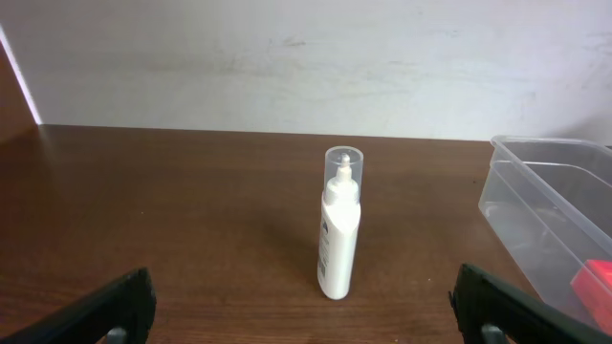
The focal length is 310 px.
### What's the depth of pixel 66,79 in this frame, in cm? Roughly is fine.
58 cm

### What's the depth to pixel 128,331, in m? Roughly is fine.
0.08 m

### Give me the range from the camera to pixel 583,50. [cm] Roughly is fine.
53 cm

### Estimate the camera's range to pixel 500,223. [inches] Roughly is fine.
15 in

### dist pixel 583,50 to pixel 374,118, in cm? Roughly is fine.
37 cm

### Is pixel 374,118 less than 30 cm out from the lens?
No

